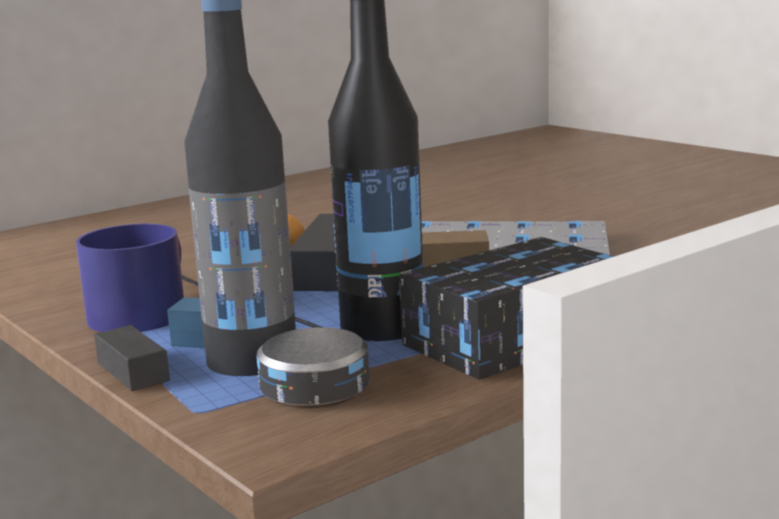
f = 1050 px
Depth estimate for the mug at pixel 130,276, please. No need to be exact. 93 cm
Check: the surface at 277,90 nearer than 300 cm to camera? yes
Estimate how far from the lens the can at pixel 313,367 is. No need to be exact. 77 cm
How far is the mug at pixel 130,276 to the can at pixel 313,367? No need to be exact. 25 cm
From the camera, how far is the bottle at pixel 237,203? No need to be exact. 80 cm
Depth comparison between the box at pixel 480,303 and the surface at 471,233: which is farther? the surface at 471,233
the depth at the surface at 747,154? No need to be exact. 159 cm
Depth to the surface at 381,11, please. No need to be exact. 85 cm
